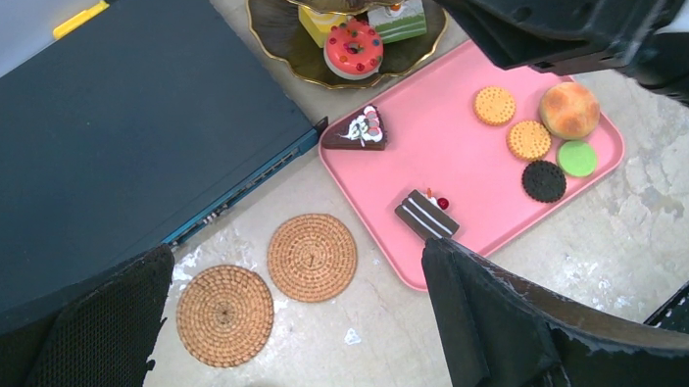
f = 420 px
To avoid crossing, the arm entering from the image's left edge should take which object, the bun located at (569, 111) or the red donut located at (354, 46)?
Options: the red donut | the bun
the red donut
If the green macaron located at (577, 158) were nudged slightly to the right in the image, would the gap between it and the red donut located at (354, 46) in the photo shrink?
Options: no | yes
no
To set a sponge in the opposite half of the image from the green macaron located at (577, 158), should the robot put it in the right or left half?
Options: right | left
left
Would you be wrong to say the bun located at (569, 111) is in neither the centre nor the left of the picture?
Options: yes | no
no
